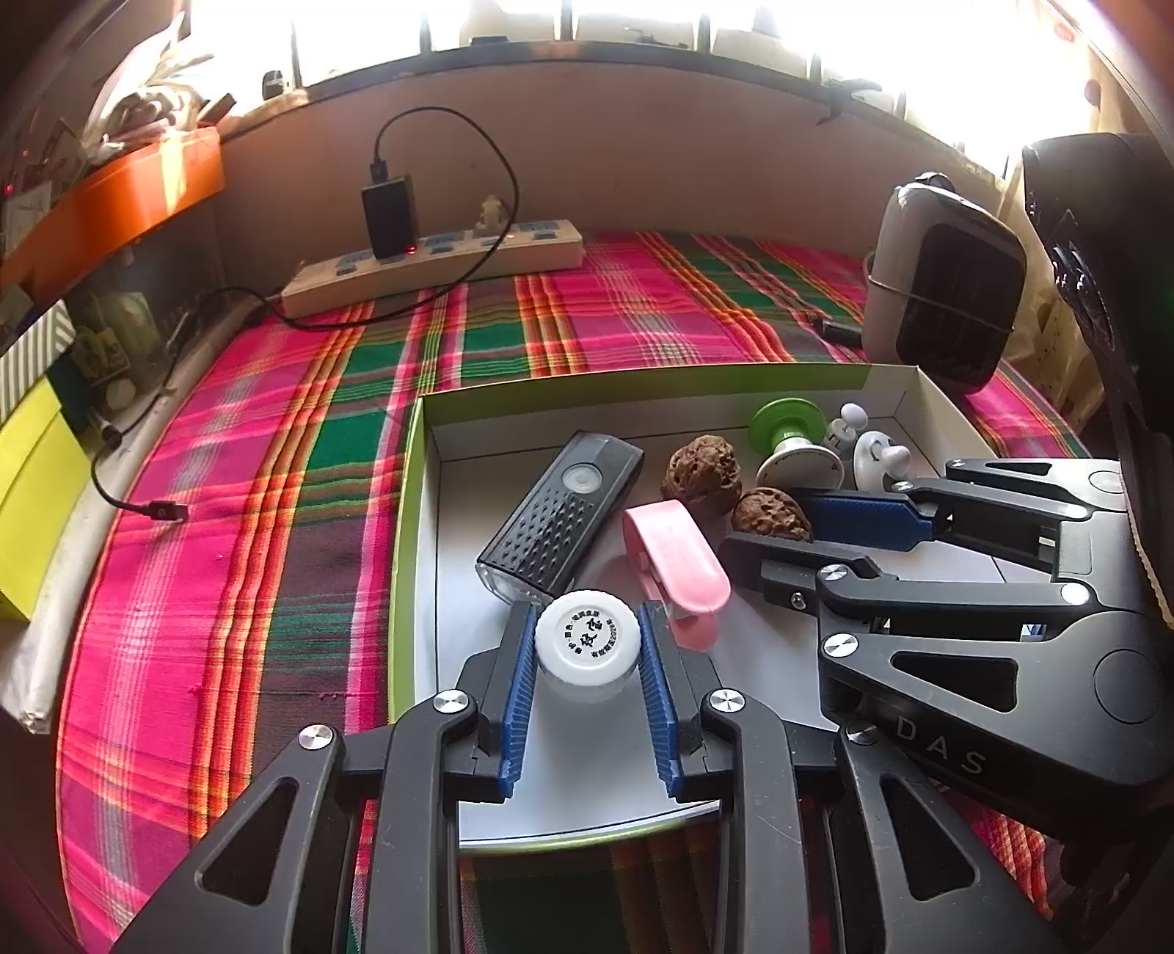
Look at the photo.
[request] Tell me which of the brown walnut near (771, 514) and the power strip near (441, 265) sits nearer to the lens.
[reply] The brown walnut.
[request] how long is the thing, the pink clip near (679, 558)
[centimetres] Roughly is fine. Don't use digits.
[reply] Five centimetres.
[request] Which one is more distant from the lens: the green-and-white spool near (789, 441) or the pink clip near (679, 558)?
[reply] The green-and-white spool.
[request] Can you see whether the black lamp near (566, 514) or the small white-capped bottle near (588, 646) is farther from the camera?
[reply] The black lamp.
[request] What's the distance from my viewpoint to the white-and-black heater near (947, 287)? [centimetres] Roughly is fine. Don't use digits.
[reply] Eighteen centimetres.
